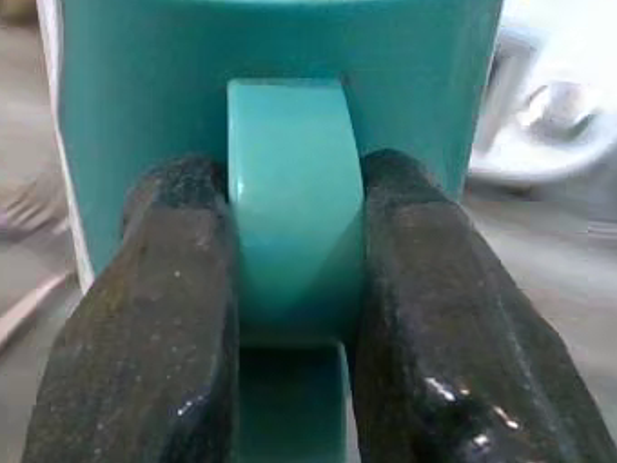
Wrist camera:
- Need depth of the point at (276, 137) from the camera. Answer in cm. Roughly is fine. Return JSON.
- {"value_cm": 8}
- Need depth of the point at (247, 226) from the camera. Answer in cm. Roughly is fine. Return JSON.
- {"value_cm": 7}
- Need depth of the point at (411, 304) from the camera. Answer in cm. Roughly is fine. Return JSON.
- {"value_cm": 7}
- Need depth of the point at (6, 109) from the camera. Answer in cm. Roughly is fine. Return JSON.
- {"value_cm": 41}
